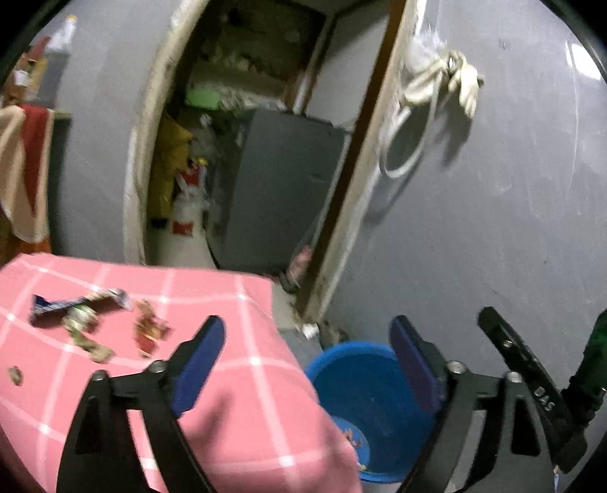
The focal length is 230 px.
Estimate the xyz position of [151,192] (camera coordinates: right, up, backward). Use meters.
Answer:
(-0.994, 0.406, -1.224)

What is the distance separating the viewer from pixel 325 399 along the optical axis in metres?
0.447

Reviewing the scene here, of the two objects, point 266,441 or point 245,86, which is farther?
point 245,86

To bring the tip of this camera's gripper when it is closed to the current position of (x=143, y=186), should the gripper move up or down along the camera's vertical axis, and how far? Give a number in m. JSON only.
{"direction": "up", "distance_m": 0.222}

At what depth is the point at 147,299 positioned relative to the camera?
243mm

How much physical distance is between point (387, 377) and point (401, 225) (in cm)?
53.9

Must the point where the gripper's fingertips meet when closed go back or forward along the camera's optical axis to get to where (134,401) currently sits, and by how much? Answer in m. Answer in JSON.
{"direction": "back", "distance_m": 0.079}

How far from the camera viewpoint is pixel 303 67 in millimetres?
1419

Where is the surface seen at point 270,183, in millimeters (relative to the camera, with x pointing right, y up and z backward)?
(-156, 322, -1000)

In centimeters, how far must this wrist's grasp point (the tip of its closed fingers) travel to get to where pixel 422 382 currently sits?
7.7

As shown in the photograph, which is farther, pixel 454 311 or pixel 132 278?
pixel 454 311

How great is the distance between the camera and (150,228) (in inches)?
52.31

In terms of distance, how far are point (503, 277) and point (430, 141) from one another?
19.72 inches

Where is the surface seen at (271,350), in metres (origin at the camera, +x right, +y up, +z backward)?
(-0.036, -0.101, -0.231)

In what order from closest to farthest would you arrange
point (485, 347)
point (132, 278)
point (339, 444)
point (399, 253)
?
point (339, 444)
point (132, 278)
point (485, 347)
point (399, 253)

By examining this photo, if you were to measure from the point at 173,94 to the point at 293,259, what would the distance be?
4.756ft

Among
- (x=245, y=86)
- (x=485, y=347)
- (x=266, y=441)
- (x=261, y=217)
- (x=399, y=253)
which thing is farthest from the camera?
(x=245, y=86)

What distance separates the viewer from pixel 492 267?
479mm

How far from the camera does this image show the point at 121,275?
25.6 centimetres

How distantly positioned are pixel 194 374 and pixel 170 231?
5.198ft

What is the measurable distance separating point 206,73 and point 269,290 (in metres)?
1.773

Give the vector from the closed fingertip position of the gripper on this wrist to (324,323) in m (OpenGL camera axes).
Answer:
(0.087, -0.278, -0.911)

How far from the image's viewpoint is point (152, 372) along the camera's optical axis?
0.209 ft

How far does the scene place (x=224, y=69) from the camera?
49.63 inches

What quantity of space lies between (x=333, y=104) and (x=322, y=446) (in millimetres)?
1523

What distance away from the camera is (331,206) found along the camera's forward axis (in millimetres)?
899

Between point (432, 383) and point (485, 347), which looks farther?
point (485, 347)
